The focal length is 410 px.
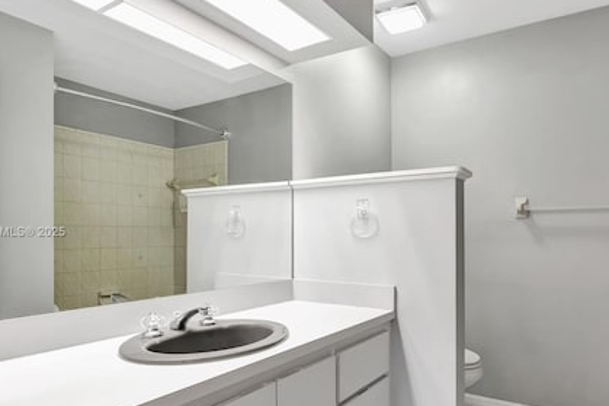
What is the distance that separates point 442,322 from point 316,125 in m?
1.29

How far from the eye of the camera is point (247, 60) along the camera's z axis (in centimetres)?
187

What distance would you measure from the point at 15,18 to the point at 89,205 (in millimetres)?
527

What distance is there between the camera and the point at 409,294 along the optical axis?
1.68m

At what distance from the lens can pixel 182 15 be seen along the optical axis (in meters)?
1.61

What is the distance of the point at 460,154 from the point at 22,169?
2.43m

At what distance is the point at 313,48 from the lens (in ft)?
6.46

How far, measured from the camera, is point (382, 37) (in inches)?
113

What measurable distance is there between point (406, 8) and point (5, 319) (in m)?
2.37

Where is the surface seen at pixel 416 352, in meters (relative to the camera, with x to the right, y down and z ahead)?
(0.47, 0.63, 1.65)

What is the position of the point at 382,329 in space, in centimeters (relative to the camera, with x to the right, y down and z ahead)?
(33, 52, 165)

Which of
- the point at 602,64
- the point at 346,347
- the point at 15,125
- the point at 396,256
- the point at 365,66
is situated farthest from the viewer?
the point at 365,66

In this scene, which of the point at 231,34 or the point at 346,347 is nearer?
the point at 346,347

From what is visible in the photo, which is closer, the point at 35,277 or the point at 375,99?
the point at 35,277

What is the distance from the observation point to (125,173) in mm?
1473

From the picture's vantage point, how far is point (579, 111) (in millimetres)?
2379

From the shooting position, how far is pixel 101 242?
140 centimetres

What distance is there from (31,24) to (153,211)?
2.09ft

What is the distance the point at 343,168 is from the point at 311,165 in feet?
1.20

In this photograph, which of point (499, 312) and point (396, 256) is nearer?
point (396, 256)

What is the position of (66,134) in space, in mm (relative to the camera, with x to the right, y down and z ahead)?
(-691, -194, 1312)

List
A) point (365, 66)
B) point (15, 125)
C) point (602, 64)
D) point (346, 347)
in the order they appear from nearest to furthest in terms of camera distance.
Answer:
point (15, 125)
point (346, 347)
point (602, 64)
point (365, 66)

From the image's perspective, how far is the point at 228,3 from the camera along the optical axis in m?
1.64
